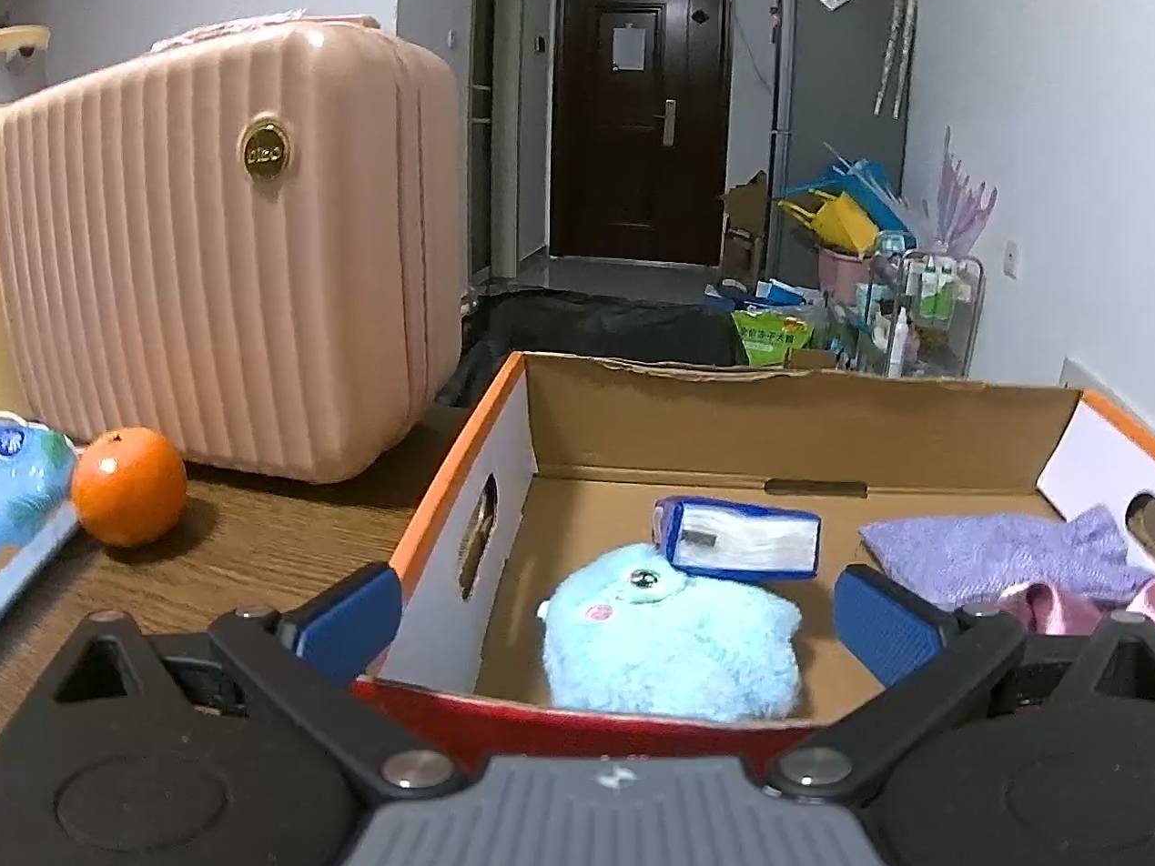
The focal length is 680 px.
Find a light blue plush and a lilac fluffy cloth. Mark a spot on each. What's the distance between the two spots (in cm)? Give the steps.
Light blue plush: at (640, 636), depth ≈ 20.5 cm
Lilac fluffy cloth: at (958, 561), depth ≈ 23.8 cm
Gap across the image ≈ 12.6 cm
Depth gap = 23.8 - 20.5 = 3.3 cm
Total distance = √(gap across the image² + depth gap²) = √(12.6² + 3.3²) = 13.0 cm
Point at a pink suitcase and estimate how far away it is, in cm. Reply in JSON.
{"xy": [230, 216], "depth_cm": 27.0}
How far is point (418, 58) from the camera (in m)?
0.31
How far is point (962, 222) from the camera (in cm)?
184.6
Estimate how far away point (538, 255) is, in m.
4.70
